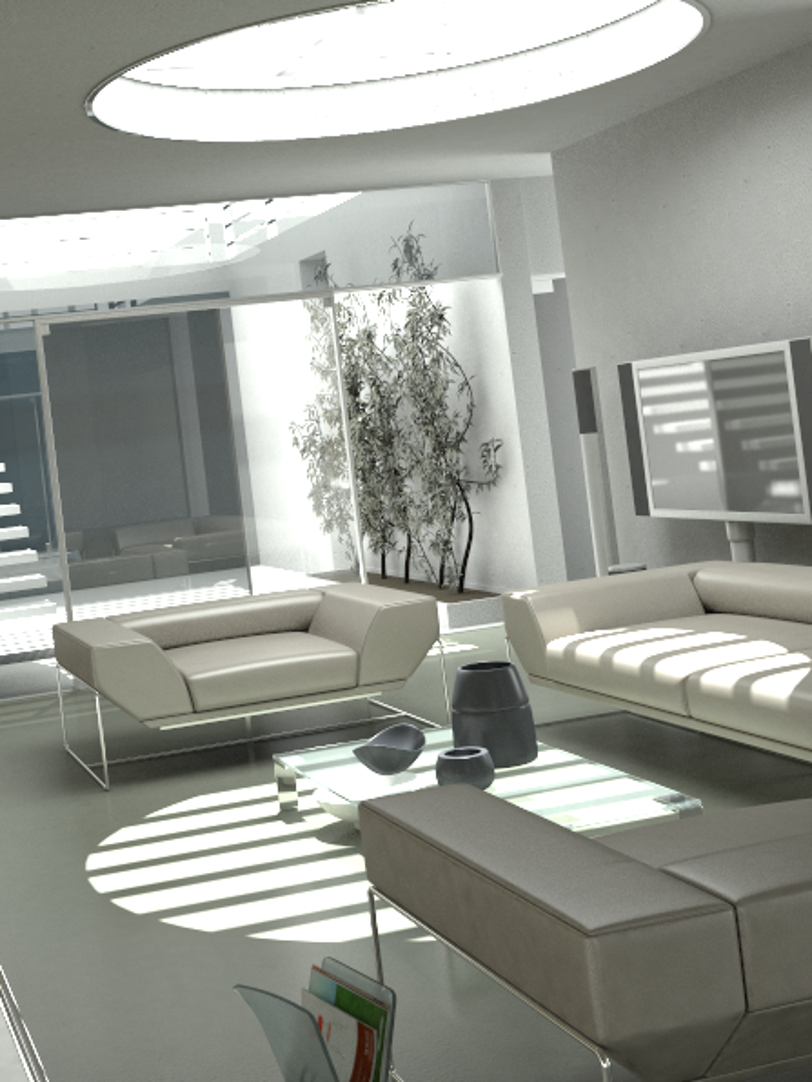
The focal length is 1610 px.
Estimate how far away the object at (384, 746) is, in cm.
522.0
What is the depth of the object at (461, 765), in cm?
487.0
